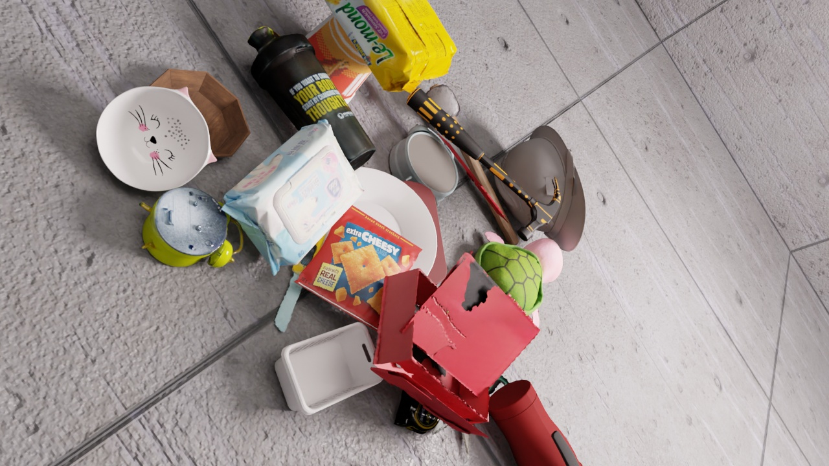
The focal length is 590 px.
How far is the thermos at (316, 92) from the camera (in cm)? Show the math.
Edges: (265, 26), (354, 169)
Actual size across the line of sight ≈ 23.9 cm
Size in pixels = √((354 - 265)² + (169 - 26)²) = 168 px
Distance = focal length × actual size / size in pixels = 590 × 23.9 / 168 = 83.9 cm
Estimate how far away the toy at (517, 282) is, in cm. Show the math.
Edges: (479, 249), (555, 280)
Actual size across the line of sight ≈ 14.2 cm
Size in pixels = √((555 - 479)² + (280 - 249)²) = 82 px
Distance = focal length × actual size / size in pixels = 590 × 14.2 / 82 = 102.2 cm
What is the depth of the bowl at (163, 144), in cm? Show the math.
Edges: (95, 137), (210, 137)
Actual size across the line of sight ≈ 12.9 cm
Size in pixels = 210 - 95 = 115 px
Distance = focal length × actual size / size in pixels = 590 × 12.9 / 115 = 66.2 cm
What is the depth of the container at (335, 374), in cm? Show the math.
Edges: (279, 383), (374, 349)
Actual size across the line of sight ≈ 12.2 cm
Size in pixels = √((374 - 279)² + (383 - 349)²) = 101 px
Distance = focal length × actual size / size in pixels = 590 × 12.2 / 101 = 71.3 cm
